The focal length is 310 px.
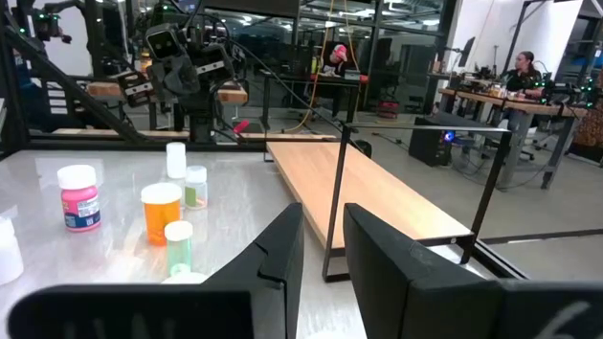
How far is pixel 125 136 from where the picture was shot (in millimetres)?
686

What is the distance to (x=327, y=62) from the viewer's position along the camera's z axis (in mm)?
4224

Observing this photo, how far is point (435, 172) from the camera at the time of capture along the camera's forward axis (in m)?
3.105

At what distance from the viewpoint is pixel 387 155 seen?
3490 mm

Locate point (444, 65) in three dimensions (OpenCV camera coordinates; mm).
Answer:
(2000, -1452, 4332)

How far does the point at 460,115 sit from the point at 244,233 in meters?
3.767

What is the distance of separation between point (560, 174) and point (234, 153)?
426.0 centimetres

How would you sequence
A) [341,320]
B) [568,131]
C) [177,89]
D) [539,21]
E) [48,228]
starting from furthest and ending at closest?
[539,21]
[568,131]
[177,89]
[48,228]
[341,320]

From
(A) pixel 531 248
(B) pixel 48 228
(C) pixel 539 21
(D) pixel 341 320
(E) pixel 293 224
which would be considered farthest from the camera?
(C) pixel 539 21

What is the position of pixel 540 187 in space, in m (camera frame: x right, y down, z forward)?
(2.446, 0.181, 3.175)

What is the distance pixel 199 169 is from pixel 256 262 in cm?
44.6

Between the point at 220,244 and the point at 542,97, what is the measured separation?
359.9 centimetres

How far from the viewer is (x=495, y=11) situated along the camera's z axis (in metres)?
4.113

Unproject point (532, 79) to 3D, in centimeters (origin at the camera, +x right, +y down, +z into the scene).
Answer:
(228.6, -88.4, 305.3)

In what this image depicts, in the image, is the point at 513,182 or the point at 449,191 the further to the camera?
the point at 513,182

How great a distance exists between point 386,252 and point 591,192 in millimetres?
4247

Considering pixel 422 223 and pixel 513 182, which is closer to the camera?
pixel 422 223

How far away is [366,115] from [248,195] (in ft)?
14.358

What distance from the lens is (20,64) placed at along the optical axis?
588mm

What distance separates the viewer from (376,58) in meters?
4.647

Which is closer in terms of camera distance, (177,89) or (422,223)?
(422,223)

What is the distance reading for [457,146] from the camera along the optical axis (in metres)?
3.696

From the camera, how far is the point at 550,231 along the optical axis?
2.278m
